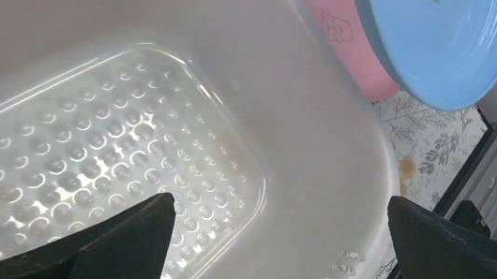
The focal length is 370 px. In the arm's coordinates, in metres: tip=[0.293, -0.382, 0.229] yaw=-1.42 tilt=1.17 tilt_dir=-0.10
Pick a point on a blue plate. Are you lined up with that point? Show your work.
Blue plate: pixel (442, 2)
Where the gripper would land if lowered straight down: (164, 225)
Gap right in the image ~ 0.125 m
Gap up in the image ~ 0.143 m
Image right, in the arm's axes = (cos(yaw), sin(yaw)) = (cos(-1.42), sin(-1.42)) = (0.150, -0.989)
Image up, in the arm's axes = (-sin(yaw), cos(yaw)) = (0.989, 0.150)
Move = gap right * image right + gap up * image up = 0.125 * (0.150, -0.989) + 0.143 * (0.989, 0.150) = (0.160, -0.102) m
Goal = tip + move = (0.293, -0.382) + (0.160, -0.102) = (0.453, -0.484) m
Length of the move = sqrt(0.160**2 + (-0.102)**2) = 0.190 m
Lined up (within 0.02 m)? 0.190 >= 0.02, so no
